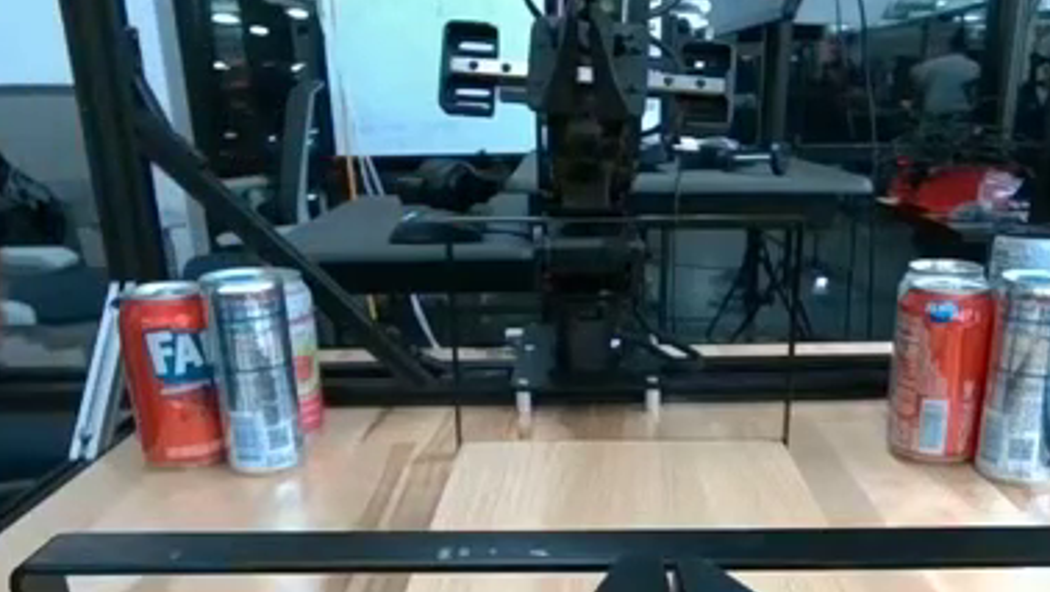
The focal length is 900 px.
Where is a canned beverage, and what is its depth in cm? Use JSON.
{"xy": [940, 307], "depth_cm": 59.6}
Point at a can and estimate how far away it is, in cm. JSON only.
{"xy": [170, 376], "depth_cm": 60.5}
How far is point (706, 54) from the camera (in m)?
0.599
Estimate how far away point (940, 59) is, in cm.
330.8
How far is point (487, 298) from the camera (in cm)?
120.9
